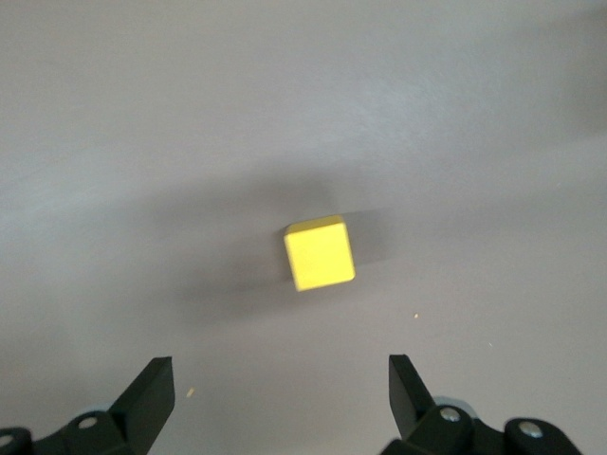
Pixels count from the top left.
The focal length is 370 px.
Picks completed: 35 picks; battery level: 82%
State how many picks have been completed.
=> 35 picks have been completed.
Relative to the camera, is the spot at pixel (442, 434) nearer than the spot at pixel (94, 188)? Return JSON.
=> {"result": true}
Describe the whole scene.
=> A single yellow block sits on a plain grey surface, with soft shadows around it. Two black gripper fingers reach in from the bottom corners, and a few tiny specks are scattered on the surface.
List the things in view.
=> A yellow block, two black gripper fingers, a grey surface and a few tiny specks.
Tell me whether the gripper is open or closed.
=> The gripper is open, with its two fingers spread apart.
